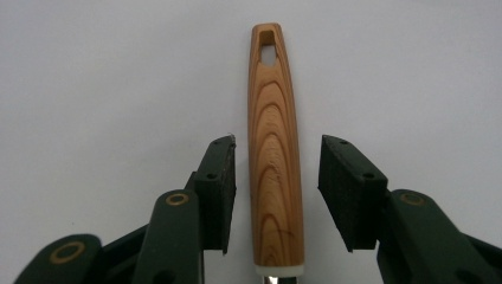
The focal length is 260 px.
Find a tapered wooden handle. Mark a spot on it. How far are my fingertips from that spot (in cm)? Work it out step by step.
Where the fingertips would meet: pixel (274, 156), depth ~ 11.2 cm
Tapered wooden handle: pixel (272, 155), depth ~ 10.8 cm
Ahead = object depth - fingertip depth = 10.8 - 11.2 = -0.4 cm
Right of the fingertips ~ -0.1 cm
Down from the fingertips ~ -0.1 cm
Straight-line distance = sqrt(ahead**2 + right**2 + down**2) = sqrt((-0.4)**2 + (-0.1)**2 + (-0.1)**2) = 0.4 cm
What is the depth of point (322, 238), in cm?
11.6
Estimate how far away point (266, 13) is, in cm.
14.5
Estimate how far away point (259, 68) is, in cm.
12.2
